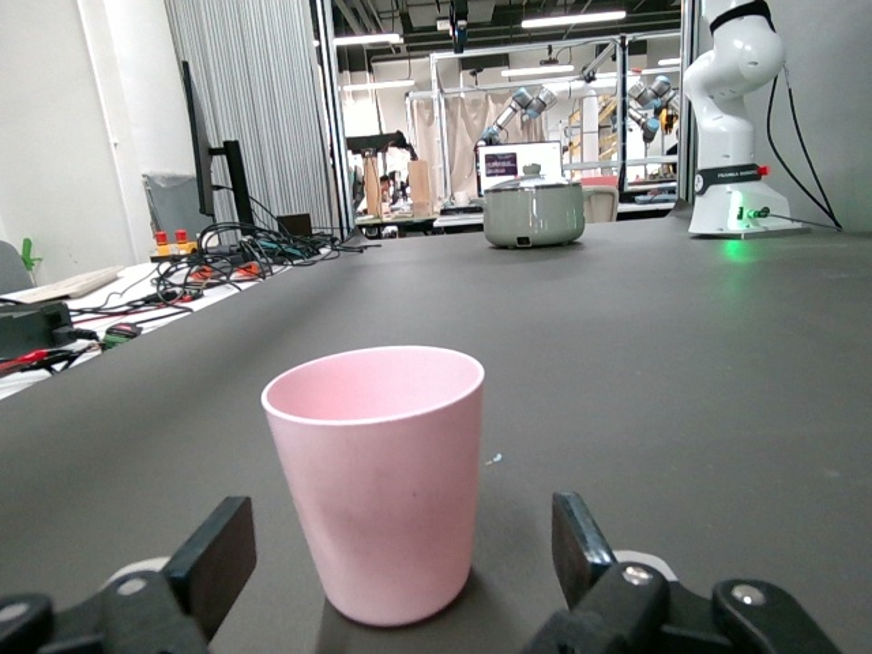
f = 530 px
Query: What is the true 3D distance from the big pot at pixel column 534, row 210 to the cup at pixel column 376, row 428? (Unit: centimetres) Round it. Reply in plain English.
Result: The Euclidean distance from the big pot at pixel column 534, row 210 to the cup at pixel column 376, row 428 measures 112 cm.
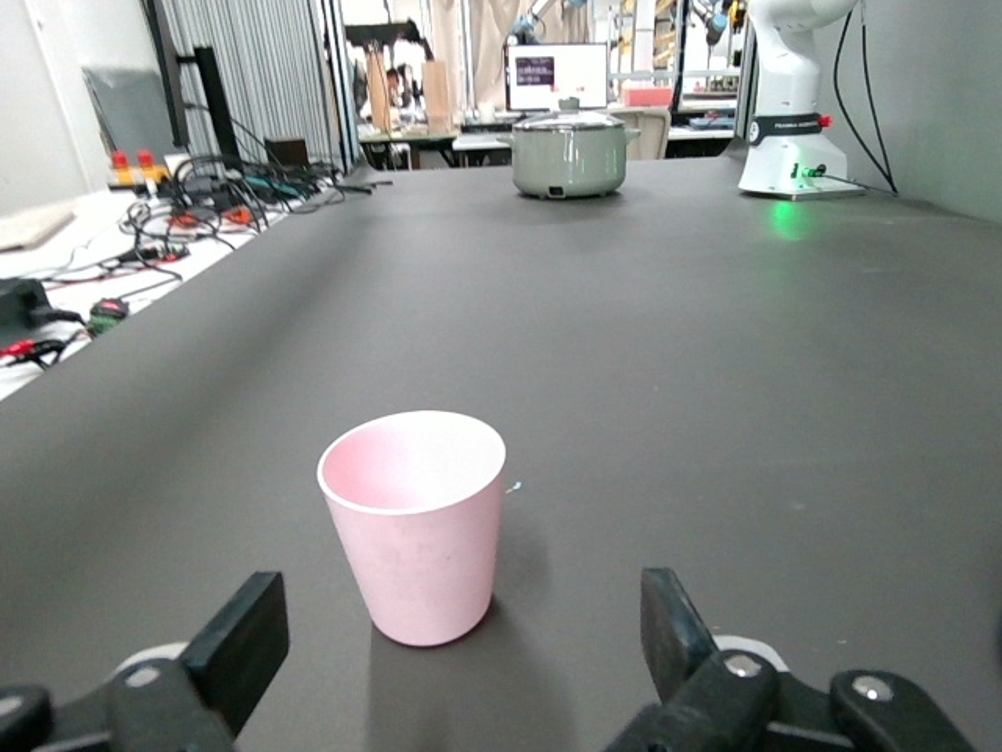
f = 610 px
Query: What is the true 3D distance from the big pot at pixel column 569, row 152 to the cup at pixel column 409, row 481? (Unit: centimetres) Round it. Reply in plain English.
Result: The Euclidean distance from the big pot at pixel column 569, row 152 to the cup at pixel column 409, row 481 measures 106 cm.
